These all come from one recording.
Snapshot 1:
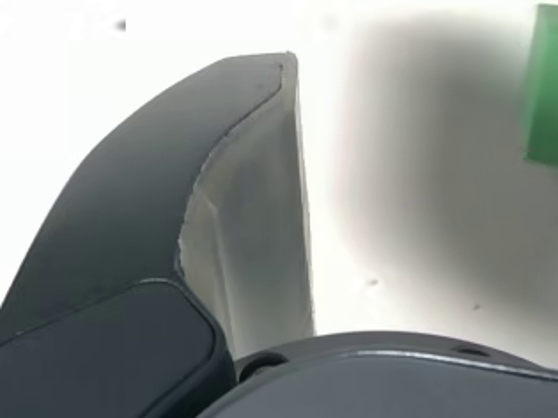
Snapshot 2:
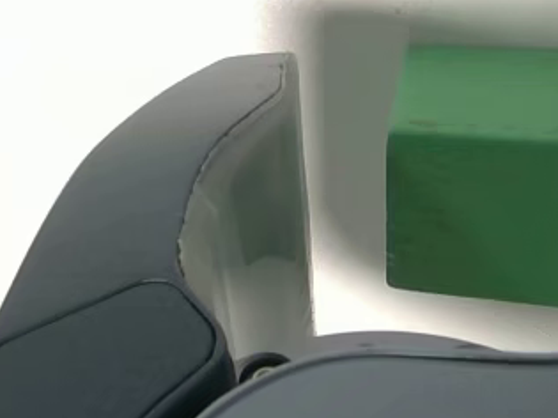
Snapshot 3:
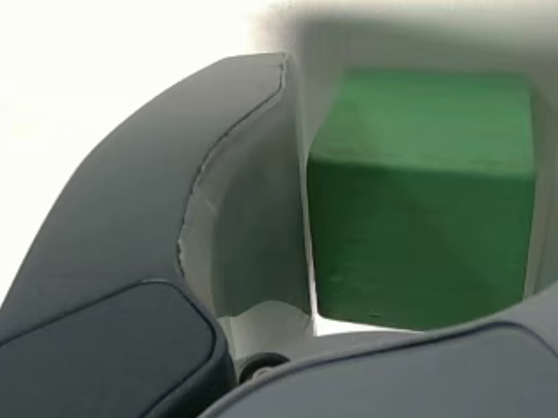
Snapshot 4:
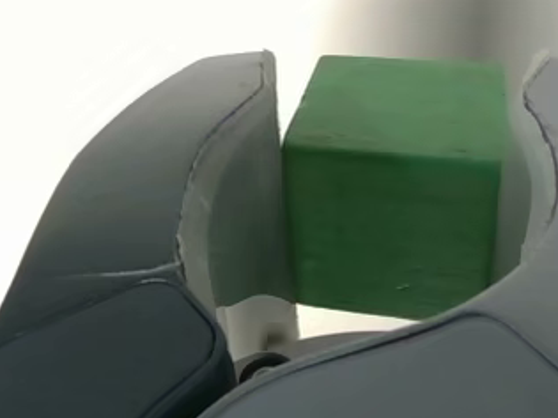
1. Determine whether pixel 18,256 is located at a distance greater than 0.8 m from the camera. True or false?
false
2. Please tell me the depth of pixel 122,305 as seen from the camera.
0.075 m
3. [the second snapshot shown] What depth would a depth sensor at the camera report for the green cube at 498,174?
0.128 m
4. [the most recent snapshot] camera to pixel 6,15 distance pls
0.296 m
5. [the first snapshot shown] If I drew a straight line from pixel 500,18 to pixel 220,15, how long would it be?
0.098 m
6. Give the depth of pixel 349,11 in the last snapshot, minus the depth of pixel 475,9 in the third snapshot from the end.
0.125 m
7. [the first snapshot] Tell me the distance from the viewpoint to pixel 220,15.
0.246 m
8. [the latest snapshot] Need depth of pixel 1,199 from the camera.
0.352 m
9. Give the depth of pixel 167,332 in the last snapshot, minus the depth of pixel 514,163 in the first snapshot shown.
-0.169 m
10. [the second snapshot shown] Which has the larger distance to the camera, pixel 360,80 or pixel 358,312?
pixel 358,312
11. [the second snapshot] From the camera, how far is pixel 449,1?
0.149 m
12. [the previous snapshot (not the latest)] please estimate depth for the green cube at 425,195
0.124 m
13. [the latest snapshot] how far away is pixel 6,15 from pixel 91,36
0.039 m
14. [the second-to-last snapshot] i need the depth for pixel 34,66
0.179 m
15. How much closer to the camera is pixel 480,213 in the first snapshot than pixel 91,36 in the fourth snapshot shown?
0.043 m
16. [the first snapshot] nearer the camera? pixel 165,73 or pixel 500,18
pixel 500,18
